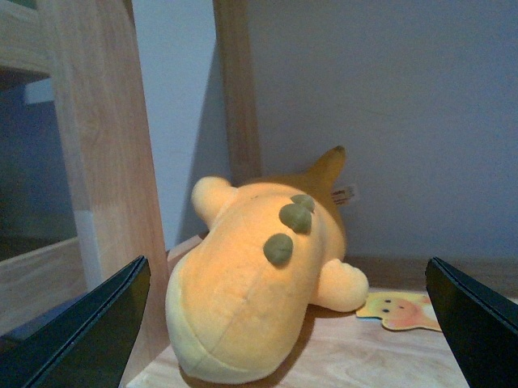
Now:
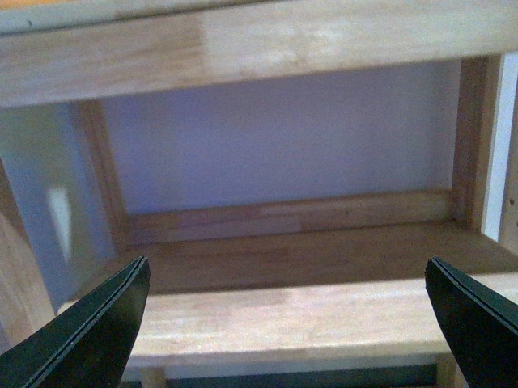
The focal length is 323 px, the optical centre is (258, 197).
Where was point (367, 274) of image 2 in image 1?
out of view
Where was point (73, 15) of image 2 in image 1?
out of view
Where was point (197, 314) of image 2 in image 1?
out of view
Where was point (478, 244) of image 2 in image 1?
out of view
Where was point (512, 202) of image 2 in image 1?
out of view
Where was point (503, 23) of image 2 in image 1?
out of view
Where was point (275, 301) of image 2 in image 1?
out of view
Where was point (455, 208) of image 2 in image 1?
out of view
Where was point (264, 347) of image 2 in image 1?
out of view
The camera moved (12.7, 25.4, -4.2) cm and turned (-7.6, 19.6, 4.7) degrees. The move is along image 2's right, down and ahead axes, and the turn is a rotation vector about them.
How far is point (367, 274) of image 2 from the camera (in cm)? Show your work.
In image 1: out of view, so can't triangulate
Depth ~ 44.4 cm
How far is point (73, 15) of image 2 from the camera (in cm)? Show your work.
In image 1: out of view, so can't triangulate
Depth ~ 23.4 cm
